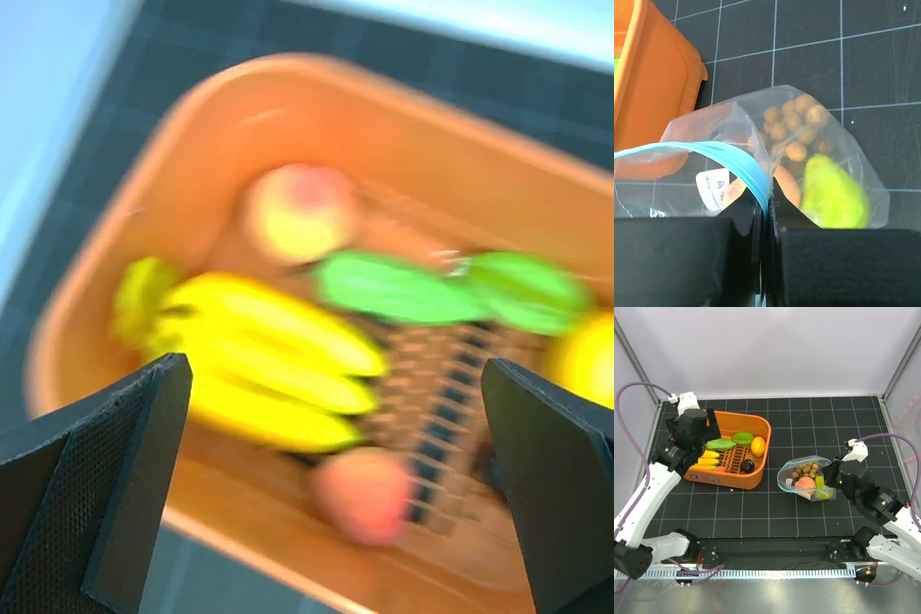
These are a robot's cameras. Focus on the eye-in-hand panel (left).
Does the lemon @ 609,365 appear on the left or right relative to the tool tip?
right

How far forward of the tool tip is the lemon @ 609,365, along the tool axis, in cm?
11.3 centimetres

